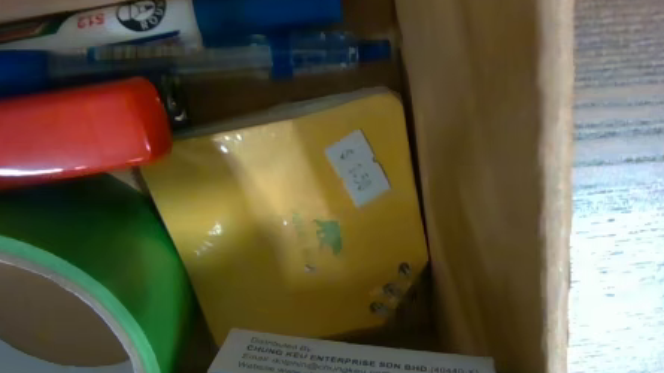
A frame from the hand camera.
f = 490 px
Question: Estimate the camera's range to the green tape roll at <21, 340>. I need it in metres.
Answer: From where the picture was taken, the green tape roll at <21, 340> is about 0.181 m away.

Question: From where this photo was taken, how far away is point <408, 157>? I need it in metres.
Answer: In camera coordinates, point <408, 157> has a depth of 0.147 m.

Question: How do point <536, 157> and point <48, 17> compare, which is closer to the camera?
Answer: Comparing point <536, 157> and point <48, 17>, the smaller distance from the camera belongs to point <536, 157>.

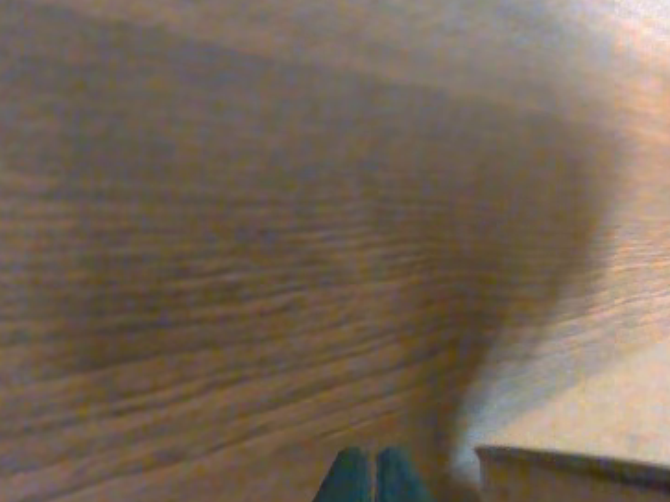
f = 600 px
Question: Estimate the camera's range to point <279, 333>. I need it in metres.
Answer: From where the picture was taken, point <279, 333> is about 0.164 m away.

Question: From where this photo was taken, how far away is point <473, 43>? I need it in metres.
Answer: In camera coordinates, point <473, 43> has a depth of 0.218 m.

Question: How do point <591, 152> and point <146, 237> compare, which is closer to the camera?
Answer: Comparing point <591, 152> and point <146, 237>, the smaller distance from the camera belongs to point <146, 237>.

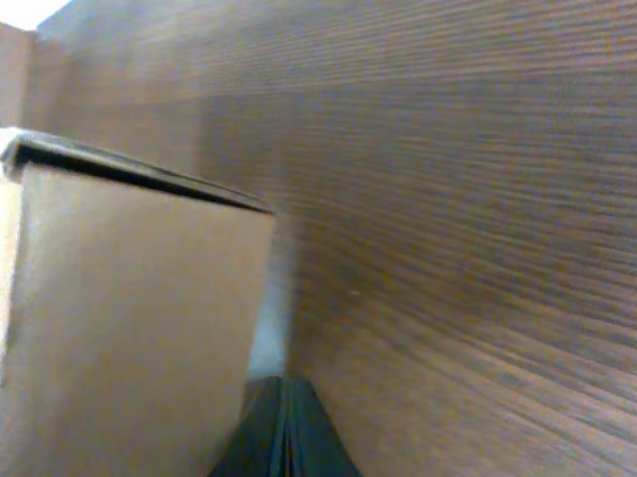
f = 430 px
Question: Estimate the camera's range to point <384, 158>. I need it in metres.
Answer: From where the picture was taken, point <384, 158> is about 0.176 m away.

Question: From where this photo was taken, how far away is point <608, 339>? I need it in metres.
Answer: In camera coordinates, point <608, 339> has a depth of 0.121 m.

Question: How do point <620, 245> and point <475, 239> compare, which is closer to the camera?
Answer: Comparing point <620, 245> and point <475, 239>, the smaller distance from the camera belongs to point <620, 245>.

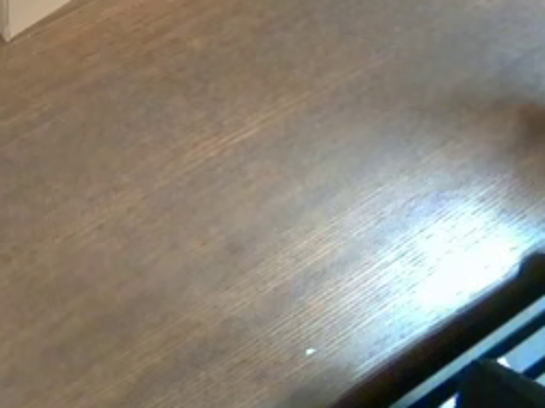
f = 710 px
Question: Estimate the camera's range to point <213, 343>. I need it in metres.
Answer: From where the picture was taken, point <213, 343> is about 0.374 m away.

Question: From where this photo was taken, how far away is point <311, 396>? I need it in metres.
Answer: In camera coordinates, point <311, 396> has a depth of 0.392 m.

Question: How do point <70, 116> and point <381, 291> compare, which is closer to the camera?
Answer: Comparing point <70, 116> and point <381, 291>, the smaller distance from the camera belongs to point <70, 116>.

